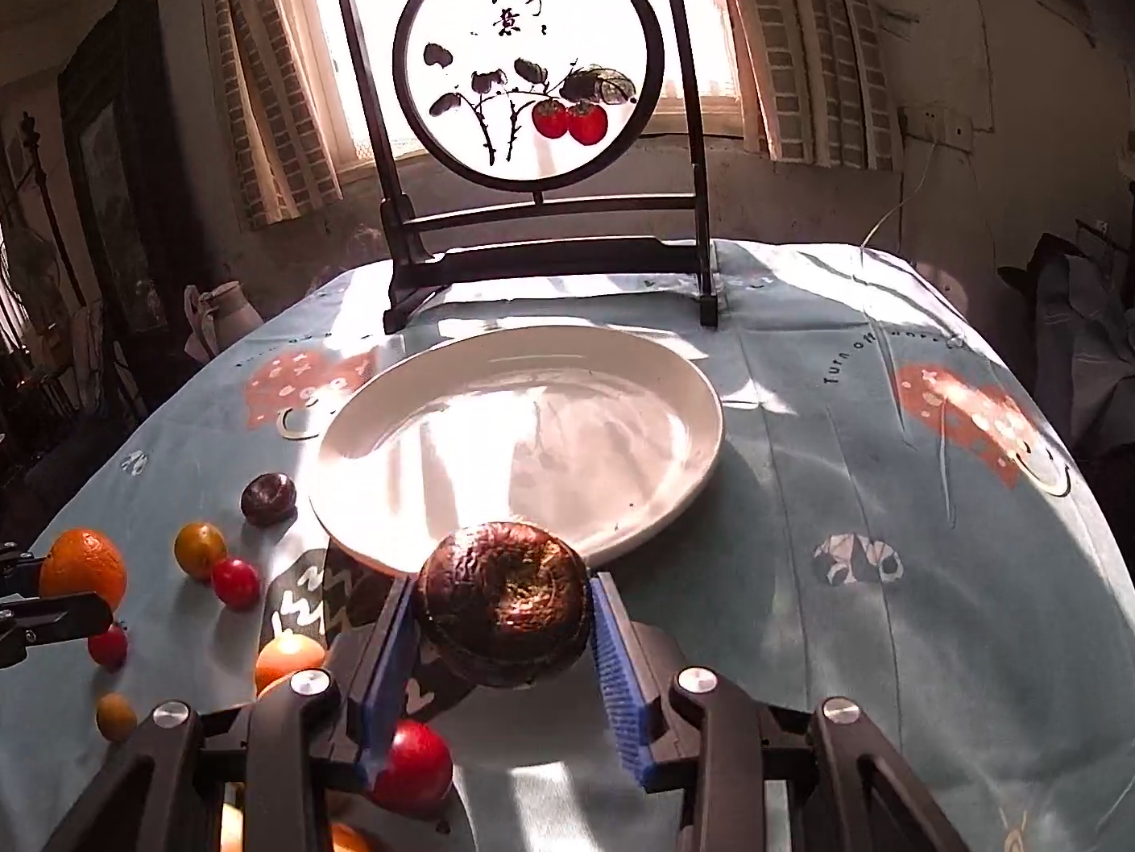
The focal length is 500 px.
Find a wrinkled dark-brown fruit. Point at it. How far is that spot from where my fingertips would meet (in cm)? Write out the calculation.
Where the fingertips would meet: pixel (511, 599), depth: about 12.9 cm
Wrinkled dark-brown fruit: pixel (502, 592), depth: about 10.9 cm
Ahead = object depth - fingertip depth = 10.9 - 12.9 = -2.0 cm
Right of the fingertips: about -0.2 cm
Down from the fingertips: about -0.7 cm
Straight-line distance = sqrt(ahead^2 + right^2 + down^2) = sqrt((-2.0)^2 + (-0.2)^2 + (-0.7)^2) = 2.1 cm
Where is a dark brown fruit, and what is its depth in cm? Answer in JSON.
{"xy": [269, 498], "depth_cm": 31.1}
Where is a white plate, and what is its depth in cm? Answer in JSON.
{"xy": [586, 433], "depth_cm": 32.0}
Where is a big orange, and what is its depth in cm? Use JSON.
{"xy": [94, 560], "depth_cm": 14.9}
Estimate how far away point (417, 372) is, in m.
0.387
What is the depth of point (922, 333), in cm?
32.6
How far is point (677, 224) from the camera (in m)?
0.945
